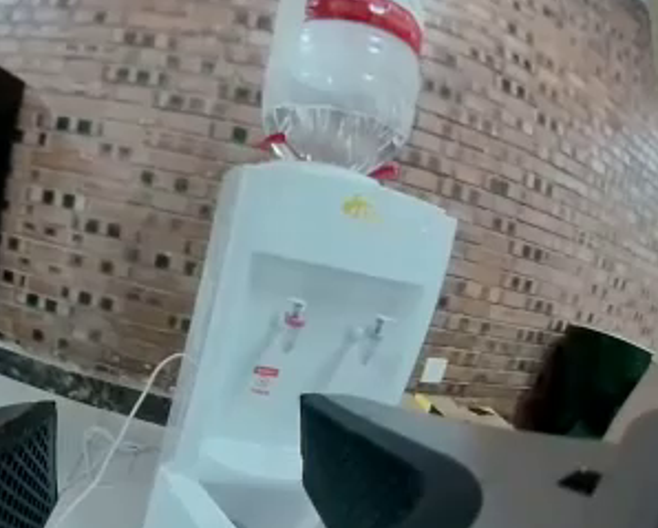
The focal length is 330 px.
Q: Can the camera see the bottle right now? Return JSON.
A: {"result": true}
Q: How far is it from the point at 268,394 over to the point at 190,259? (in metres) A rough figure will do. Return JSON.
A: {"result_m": 0.62}
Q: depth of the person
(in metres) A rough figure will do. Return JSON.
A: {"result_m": null}
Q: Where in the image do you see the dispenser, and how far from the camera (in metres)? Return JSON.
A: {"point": [312, 314], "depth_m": 0.43}
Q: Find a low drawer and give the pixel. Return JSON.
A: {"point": null}
